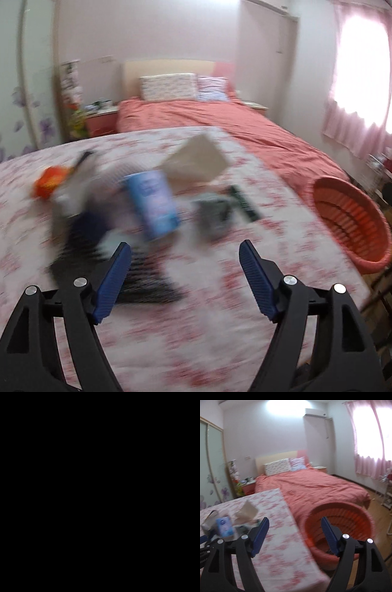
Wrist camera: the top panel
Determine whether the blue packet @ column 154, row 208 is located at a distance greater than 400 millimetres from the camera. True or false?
False.
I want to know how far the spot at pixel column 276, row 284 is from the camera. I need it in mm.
74 millimetres.
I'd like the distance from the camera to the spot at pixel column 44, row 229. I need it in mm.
213 millimetres.
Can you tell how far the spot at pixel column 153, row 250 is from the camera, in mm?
217 millimetres.
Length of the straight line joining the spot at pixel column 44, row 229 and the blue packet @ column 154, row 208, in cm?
18.7 centimetres.
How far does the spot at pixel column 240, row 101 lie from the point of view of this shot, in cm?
216.0 centimetres.
